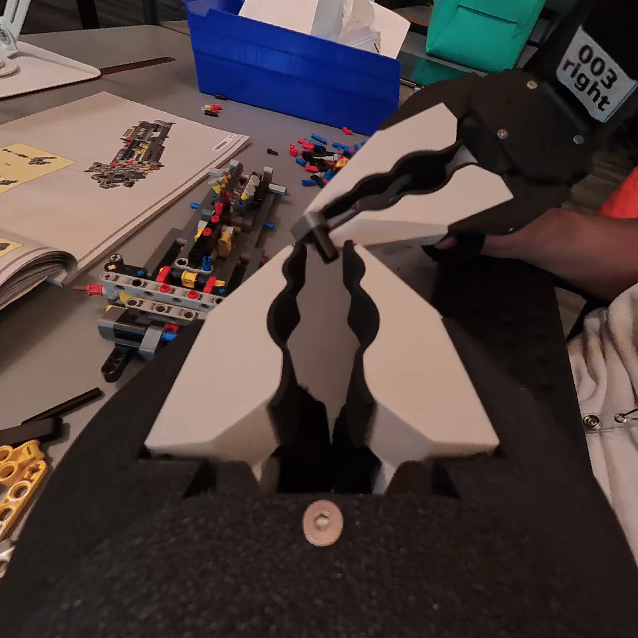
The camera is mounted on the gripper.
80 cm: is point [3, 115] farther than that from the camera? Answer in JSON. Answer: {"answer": false}
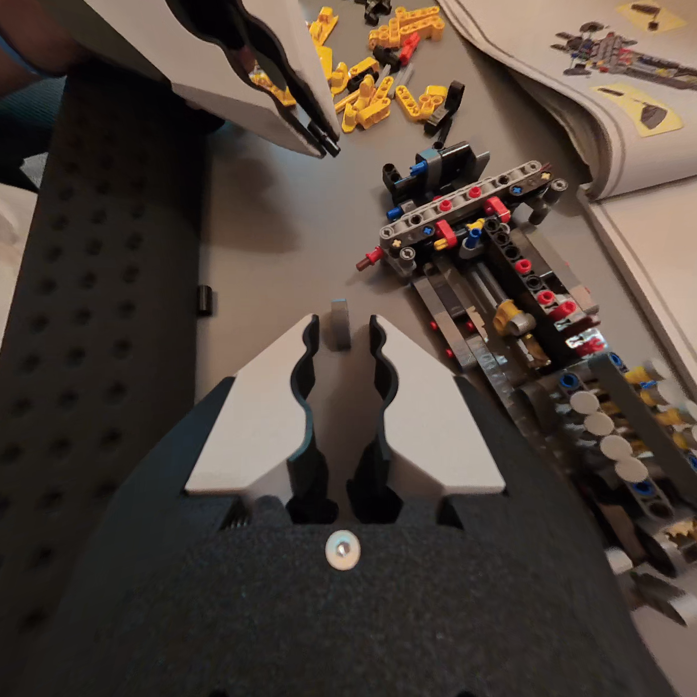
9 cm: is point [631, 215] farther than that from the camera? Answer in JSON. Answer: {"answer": true}
